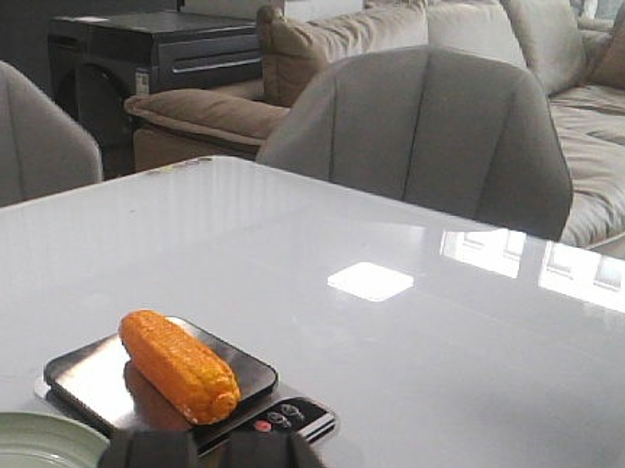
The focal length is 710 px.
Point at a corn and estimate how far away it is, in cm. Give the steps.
Position in the image: (174, 361)
Endpoints: (155, 387), (200, 342)
Size in pixels = √((200 − 155)² + (387 − 342)²) = 64 px
True size ≈ 4.5 cm
Depth = focal length × true size ÷ size in pixels = 710 × 4.5 ÷ 64 = 49.9 cm
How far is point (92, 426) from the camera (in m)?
0.504
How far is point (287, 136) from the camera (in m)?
1.174
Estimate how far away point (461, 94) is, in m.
1.163
